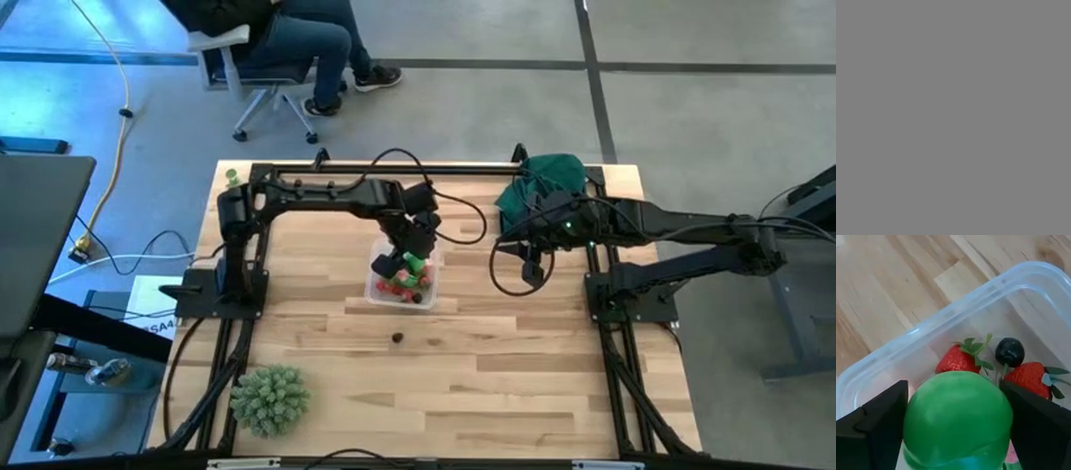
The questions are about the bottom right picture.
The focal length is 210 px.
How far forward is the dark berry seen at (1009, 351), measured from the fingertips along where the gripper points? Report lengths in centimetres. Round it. 7
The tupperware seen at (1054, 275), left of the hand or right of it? right
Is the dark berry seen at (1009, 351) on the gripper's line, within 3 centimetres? no
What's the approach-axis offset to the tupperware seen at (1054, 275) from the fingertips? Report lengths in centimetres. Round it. 12
